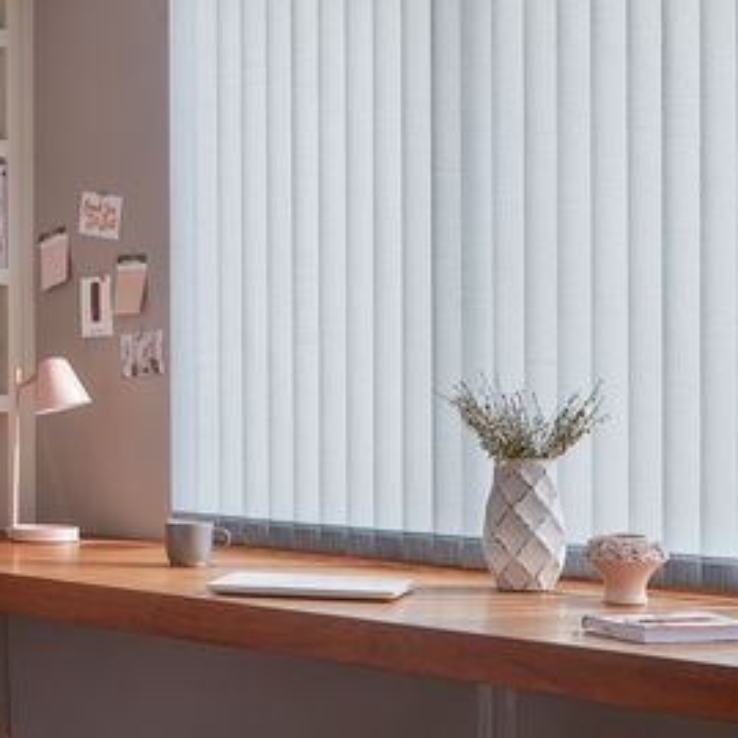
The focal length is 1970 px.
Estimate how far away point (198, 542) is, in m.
3.789
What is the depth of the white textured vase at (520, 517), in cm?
333.0
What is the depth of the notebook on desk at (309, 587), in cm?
323.8
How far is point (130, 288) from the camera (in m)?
4.543
